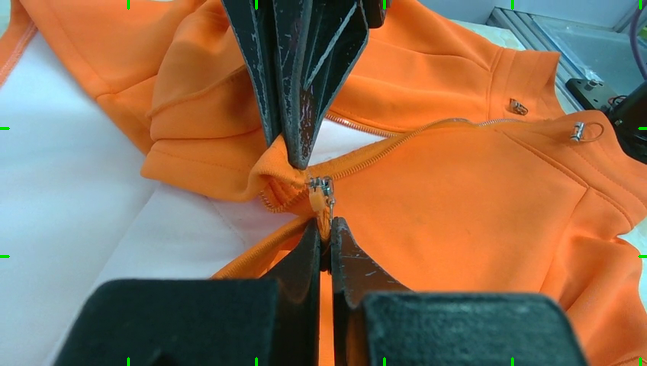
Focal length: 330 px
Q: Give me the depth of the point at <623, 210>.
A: Close to 29.1 cm.
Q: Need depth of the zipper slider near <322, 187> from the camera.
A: The zipper slider near <322, 187> sits about 13.7 cm away.
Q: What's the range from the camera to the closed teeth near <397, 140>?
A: Somewhere near 29.5 cm.
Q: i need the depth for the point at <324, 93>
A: Approximately 16.2 cm.
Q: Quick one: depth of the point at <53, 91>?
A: It's 27.1 cm away.
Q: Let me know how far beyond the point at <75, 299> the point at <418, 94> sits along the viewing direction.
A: Close to 14.9 cm.
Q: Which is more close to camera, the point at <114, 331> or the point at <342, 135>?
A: Should be the point at <114, 331>.
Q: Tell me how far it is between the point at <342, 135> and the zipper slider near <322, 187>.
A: Best guess: 18.6 cm.
